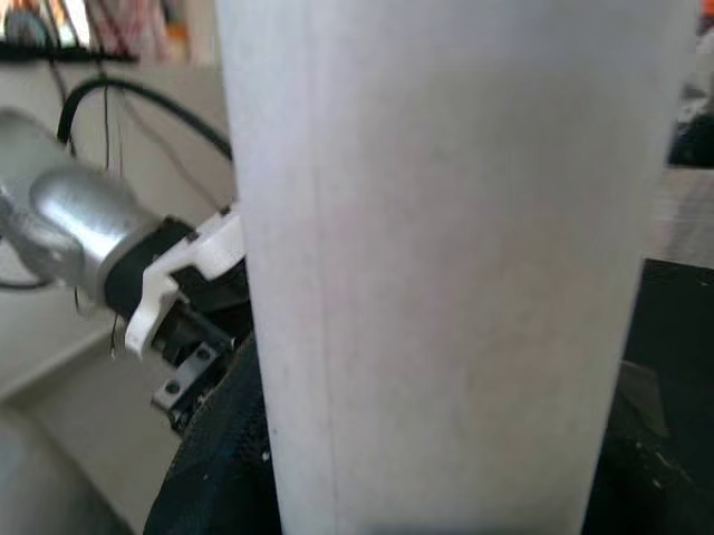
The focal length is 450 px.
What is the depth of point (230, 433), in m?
0.06
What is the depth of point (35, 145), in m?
0.23
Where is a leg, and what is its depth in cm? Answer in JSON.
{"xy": [446, 269], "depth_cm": 4.7}
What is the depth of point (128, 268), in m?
0.21
